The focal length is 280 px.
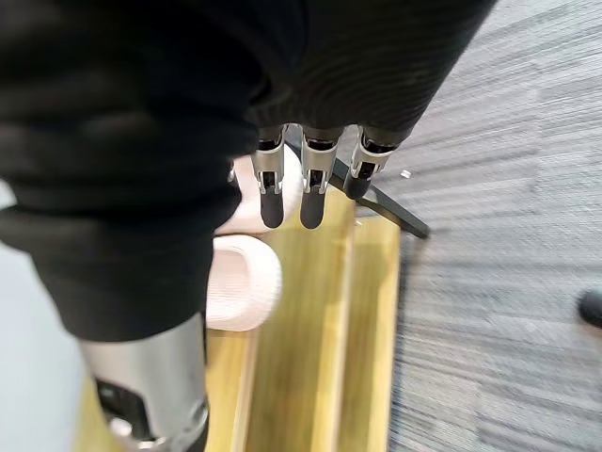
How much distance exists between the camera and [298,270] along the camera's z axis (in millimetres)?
435

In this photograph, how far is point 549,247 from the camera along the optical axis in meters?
0.475

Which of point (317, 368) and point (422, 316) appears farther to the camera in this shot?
point (422, 316)

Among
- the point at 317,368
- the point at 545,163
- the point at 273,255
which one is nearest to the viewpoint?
the point at 273,255

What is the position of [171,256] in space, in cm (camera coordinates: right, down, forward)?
(-2.3, 0.4, 5.4)

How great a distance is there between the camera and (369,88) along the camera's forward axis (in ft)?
0.202

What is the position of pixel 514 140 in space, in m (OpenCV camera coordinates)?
(0.419, -0.179, 0.536)

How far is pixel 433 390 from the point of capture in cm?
55.4

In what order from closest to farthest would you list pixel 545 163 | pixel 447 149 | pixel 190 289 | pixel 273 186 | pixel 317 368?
pixel 190 289, pixel 273 186, pixel 317 368, pixel 545 163, pixel 447 149

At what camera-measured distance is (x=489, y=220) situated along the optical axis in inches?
21.33

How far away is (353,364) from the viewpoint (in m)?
0.566

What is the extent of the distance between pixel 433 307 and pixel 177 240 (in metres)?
0.628

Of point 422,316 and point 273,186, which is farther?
point 422,316

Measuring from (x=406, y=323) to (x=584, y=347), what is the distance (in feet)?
0.904

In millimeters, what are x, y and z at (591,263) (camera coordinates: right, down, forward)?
(465, 43, 436)

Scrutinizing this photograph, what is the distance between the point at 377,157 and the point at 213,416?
0.309 meters

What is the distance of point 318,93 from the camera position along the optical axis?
6.4cm

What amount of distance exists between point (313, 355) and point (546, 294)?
401 millimetres

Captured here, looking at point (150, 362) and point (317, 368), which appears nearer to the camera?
point (150, 362)

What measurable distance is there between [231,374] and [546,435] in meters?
0.511

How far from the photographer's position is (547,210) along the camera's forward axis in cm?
48.5

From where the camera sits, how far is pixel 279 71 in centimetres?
5.5

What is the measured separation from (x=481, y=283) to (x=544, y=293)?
91 mm
